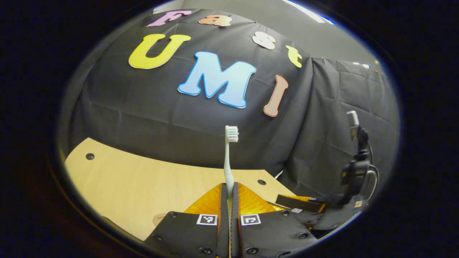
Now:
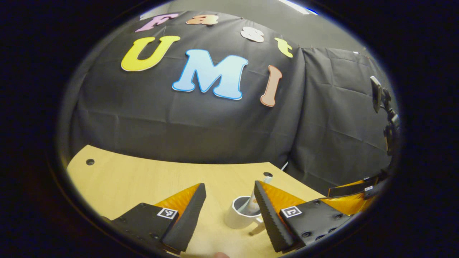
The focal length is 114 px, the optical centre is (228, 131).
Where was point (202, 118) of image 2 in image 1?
[205, 122]
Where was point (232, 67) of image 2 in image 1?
[240, 74]
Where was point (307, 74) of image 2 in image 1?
[313, 86]
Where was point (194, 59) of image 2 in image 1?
[202, 62]
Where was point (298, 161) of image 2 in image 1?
[293, 171]
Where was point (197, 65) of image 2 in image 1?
[204, 69]
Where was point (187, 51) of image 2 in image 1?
[196, 53]
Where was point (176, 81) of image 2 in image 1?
[182, 83]
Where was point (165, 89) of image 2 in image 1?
[170, 90]
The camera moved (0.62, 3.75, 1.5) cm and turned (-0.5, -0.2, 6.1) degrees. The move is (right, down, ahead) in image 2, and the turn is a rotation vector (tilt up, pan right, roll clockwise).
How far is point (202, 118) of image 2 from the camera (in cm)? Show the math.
Match in image 1: (205, 122)
Lens distortion: small
With the camera's turn undone = (205, 122) rotated by (0.5, 0.2, -6.1) degrees = (205, 123)
Parallax in y = 123 − 118 = 5 px, too small to triangulate
Depth ≈ 60.9 cm
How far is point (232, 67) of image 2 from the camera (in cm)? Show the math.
Match in image 1: (240, 74)
Lens distortion: too large to triangulate
Depth ≈ 58.9 cm
